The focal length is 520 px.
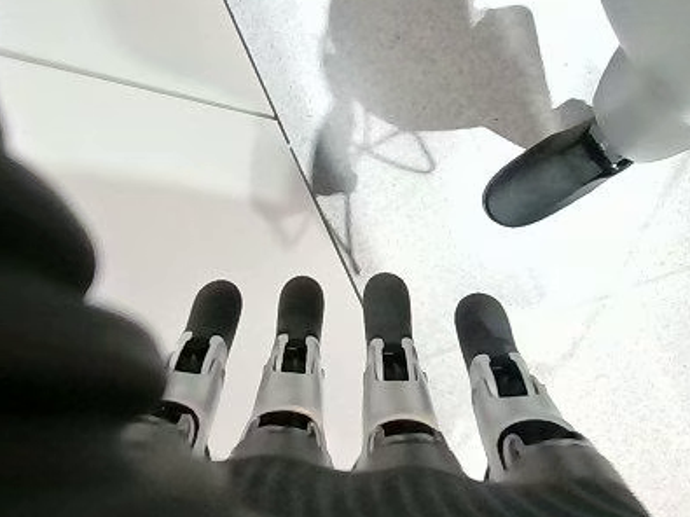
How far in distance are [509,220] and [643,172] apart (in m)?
0.13

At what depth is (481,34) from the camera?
0.53 meters

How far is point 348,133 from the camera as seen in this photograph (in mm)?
569

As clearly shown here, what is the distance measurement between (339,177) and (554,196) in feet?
0.70

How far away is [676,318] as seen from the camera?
534 millimetres

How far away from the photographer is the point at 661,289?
533 millimetres

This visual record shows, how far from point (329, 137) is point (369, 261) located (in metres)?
0.14

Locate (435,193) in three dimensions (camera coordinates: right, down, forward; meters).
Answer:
(0.094, -0.068, 0.561)

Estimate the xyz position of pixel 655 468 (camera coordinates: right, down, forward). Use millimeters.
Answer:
(325, 222, 559)

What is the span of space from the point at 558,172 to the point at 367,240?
19.5 centimetres

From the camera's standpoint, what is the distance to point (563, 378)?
1.856 ft

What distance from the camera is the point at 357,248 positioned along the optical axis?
584 mm

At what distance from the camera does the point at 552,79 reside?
524mm

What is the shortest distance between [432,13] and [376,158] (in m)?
0.14

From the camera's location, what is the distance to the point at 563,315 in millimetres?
554

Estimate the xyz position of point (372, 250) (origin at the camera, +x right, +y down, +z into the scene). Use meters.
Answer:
(0.030, -0.008, 0.580)

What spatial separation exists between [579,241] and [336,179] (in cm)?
25.5

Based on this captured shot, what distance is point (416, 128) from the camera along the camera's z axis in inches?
21.88
